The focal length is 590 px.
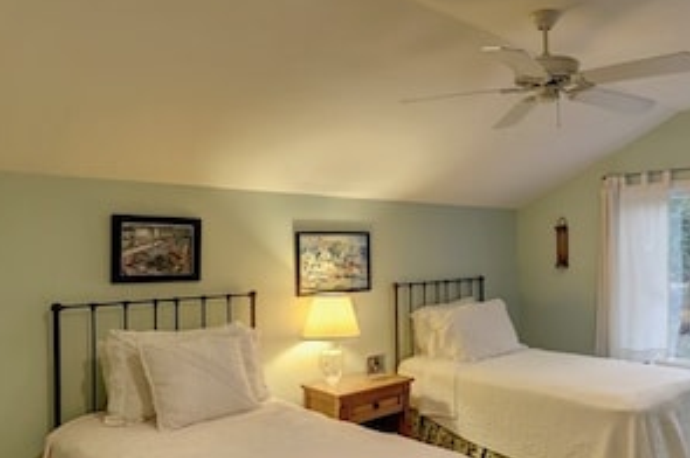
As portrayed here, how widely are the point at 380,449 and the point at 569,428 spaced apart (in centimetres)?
134

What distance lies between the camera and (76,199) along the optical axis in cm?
330

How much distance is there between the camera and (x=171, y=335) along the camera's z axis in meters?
3.21

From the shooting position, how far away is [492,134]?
393 cm

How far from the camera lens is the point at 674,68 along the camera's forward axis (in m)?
2.10

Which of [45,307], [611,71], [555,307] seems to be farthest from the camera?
[555,307]

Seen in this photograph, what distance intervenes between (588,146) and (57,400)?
12.3 feet

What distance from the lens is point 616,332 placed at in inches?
171

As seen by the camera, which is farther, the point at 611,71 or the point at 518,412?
the point at 518,412

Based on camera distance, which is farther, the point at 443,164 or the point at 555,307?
the point at 555,307

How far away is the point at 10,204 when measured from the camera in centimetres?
315

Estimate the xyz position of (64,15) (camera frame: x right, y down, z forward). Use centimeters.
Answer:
(-94, -75, 239)

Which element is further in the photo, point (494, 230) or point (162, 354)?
point (494, 230)

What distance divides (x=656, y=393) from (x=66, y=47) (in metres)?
3.19

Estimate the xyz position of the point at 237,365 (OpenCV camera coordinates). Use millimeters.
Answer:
(-497, 702, 3192)

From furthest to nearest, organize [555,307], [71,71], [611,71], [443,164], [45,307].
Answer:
[555,307], [443,164], [45,307], [71,71], [611,71]

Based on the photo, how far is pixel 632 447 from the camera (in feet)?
9.01

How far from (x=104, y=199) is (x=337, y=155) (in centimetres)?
125

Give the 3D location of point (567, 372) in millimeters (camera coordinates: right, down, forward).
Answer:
(1437, 922, 3546)

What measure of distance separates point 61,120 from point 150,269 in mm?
912

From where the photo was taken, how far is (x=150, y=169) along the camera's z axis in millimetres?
3399

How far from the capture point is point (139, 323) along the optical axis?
345cm

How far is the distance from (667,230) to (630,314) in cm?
72
